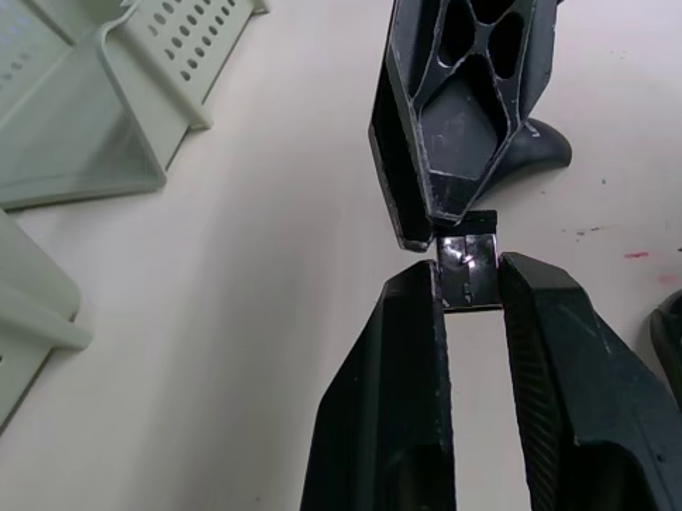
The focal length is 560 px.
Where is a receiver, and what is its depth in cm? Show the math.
Pixel: (469, 265)
Endpoints: (466, 218), (470, 310)
Size in the image = sqrt((470 - 466)^2 + (310 - 218)^2) = 92 px
True size ≈ 1.6 cm
Depth = focal length * true size / size in the image = 560 * 1.6 / 92 = 9.7 cm
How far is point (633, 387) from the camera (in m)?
0.07
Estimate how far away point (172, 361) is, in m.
0.30
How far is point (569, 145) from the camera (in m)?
0.34
